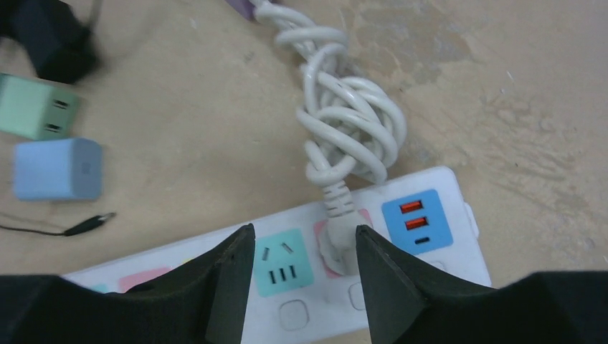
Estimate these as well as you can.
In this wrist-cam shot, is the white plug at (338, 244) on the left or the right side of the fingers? Right, as far as I can tell.
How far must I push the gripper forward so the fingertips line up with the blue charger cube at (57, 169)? The blue charger cube at (57, 169) is 6.0 centimeters ahead.
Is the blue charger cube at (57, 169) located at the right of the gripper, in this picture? no
